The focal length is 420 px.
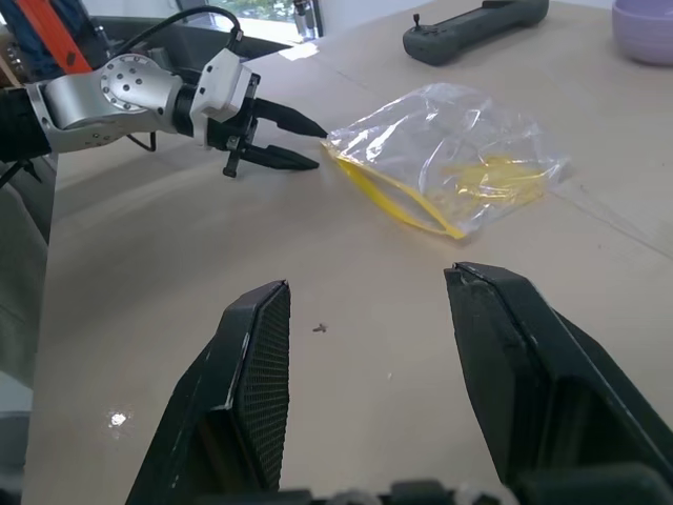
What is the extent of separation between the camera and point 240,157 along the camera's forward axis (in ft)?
1.30

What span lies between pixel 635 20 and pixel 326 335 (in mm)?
455

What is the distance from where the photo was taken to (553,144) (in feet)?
1.16

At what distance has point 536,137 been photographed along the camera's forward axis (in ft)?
1.19

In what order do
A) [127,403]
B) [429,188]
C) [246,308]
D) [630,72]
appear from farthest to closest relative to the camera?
[630,72] → [429,188] → [127,403] → [246,308]

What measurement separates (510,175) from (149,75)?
1.053ft

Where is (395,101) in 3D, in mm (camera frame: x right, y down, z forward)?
(70, -167, 457)

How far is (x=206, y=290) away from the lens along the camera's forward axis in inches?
11.90

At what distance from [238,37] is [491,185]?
245 mm

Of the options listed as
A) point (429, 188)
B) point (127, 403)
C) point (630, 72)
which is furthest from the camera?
point (630, 72)

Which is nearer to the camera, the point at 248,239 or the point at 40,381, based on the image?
the point at 40,381

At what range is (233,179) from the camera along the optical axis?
0.41 meters

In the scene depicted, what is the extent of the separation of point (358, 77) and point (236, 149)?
243 millimetres

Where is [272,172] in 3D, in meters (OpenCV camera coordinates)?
(-0.058, -0.079, 0.407)

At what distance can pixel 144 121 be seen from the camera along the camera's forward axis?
1.237ft

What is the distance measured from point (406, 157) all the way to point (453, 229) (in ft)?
0.33

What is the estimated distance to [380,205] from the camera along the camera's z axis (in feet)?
1.11

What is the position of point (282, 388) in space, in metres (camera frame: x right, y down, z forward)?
(-0.010, 0.028, 0.084)

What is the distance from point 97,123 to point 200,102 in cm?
10.4

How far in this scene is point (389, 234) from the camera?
31.1 centimetres

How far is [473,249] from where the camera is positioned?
0.29 metres

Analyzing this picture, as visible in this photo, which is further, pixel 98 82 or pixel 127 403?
pixel 98 82

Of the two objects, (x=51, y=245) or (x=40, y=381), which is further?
(x=51, y=245)
